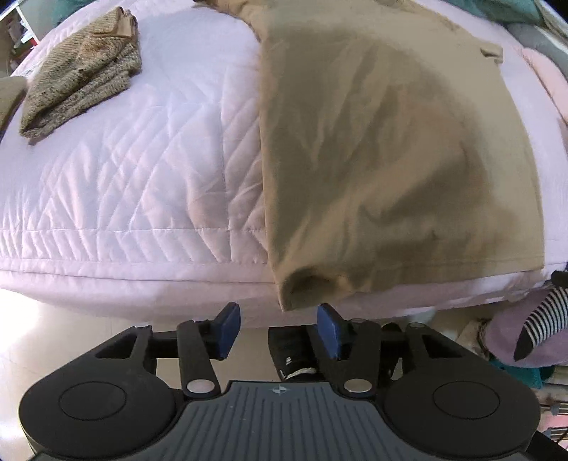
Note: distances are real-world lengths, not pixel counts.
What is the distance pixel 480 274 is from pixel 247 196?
0.849 ft

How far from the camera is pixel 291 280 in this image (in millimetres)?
199

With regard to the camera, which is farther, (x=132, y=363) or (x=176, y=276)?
(x=176, y=276)

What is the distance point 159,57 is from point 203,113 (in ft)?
0.51

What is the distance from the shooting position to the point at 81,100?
0.22 m

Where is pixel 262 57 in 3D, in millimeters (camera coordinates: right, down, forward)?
(-24, -207, 238)

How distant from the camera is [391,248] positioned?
0.21m

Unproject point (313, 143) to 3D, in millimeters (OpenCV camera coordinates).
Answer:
(25, -88, 216)

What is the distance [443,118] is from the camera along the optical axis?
0.25 meters

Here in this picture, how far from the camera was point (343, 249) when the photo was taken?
7.75 inches

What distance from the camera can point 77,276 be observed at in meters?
0.21

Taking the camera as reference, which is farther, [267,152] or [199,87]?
[199,87]

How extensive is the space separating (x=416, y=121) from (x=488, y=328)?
84.0cm

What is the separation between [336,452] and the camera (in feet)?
0.13

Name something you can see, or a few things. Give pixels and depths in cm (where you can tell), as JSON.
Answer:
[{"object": "striped sock", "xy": [539, 319]}, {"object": "folded brown knit garment", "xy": [82, 71]}, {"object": "tan shirt", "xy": [383, 149], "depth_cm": 22.8}, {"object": "pale pink quilted bed", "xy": [141, 170], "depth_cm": 22.0}]

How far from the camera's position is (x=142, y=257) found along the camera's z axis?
0.22 m

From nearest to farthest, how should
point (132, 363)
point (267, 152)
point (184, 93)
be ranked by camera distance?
point (132, 363) < point (267, 152) < point (184, 93)

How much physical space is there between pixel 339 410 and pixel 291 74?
279 millimetres
